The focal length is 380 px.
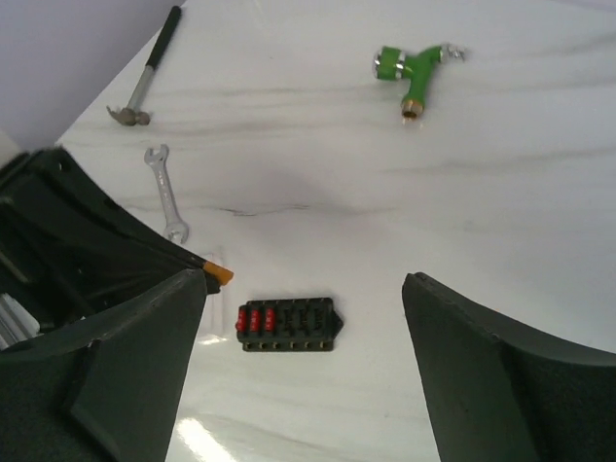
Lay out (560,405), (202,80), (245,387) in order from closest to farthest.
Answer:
(560,405) → (245,387) → (202,80)

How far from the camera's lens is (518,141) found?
40.3 cm

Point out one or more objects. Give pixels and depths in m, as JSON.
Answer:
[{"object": "hammer", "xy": [148, 75], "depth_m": 0.615}, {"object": "wrench", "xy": [169, 201], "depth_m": 0.503}, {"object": "green connector", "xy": [416, 75], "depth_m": 0.450}, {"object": "fuse box", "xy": [286, 324], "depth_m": 0.370}]

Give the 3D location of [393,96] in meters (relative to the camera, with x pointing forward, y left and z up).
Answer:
(0.470, -0.106, 0.166)

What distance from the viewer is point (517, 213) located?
0.375m

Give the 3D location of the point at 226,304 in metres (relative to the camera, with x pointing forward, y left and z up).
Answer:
(0.425, 0.091, -0.082)

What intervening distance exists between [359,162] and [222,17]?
1.277 ft

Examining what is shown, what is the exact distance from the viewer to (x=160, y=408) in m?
0.107

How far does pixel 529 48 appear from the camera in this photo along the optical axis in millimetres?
441

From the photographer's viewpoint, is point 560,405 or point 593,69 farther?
point 593,69

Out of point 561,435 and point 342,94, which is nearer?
point 561,435

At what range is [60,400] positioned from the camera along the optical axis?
6.4 cm

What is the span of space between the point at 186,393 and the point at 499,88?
483 mm

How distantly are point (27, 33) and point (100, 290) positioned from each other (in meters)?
0.557

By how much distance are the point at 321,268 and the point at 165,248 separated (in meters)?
0.203

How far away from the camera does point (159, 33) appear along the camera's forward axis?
0.669 m

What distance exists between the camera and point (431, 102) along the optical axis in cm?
45.1

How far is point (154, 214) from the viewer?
0.506 meters
